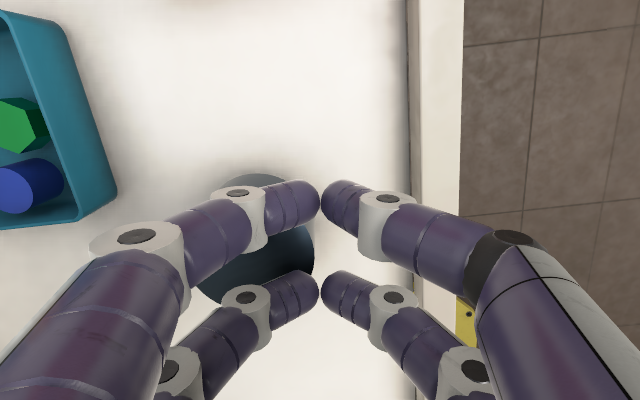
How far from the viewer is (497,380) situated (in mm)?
75

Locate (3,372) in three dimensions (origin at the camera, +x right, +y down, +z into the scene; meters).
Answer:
(-0.057, 0.031, 0.060)

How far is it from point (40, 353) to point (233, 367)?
0.101 metres

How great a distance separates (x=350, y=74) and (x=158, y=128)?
160 mm

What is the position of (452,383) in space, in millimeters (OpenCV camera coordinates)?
(51, 70, 128)

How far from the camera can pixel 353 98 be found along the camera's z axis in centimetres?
26.5

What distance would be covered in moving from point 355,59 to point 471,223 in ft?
0.580

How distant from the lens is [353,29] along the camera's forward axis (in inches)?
9.79

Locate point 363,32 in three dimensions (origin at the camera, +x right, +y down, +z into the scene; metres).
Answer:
(0.032, -0.125, 0.249)

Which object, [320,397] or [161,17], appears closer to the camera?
[161,17]

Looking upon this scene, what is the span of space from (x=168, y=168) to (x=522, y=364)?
280mm

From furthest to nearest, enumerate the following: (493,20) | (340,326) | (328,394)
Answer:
(493,20) → (328,394) → (340,326)

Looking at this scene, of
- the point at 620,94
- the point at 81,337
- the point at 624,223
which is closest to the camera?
the point at 81,337

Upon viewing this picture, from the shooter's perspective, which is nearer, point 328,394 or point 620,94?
point 328,394

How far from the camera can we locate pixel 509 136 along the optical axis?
1184mm

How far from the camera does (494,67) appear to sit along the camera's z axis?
110.7 cm

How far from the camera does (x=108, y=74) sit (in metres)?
0.259

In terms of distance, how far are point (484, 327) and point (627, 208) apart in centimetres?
164.0

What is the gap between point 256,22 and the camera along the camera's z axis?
0.247m

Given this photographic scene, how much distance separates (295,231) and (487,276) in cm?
13.1

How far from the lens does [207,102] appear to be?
266mm

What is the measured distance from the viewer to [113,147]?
278 millimetres

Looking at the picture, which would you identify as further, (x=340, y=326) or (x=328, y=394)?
(x=328, y=394)
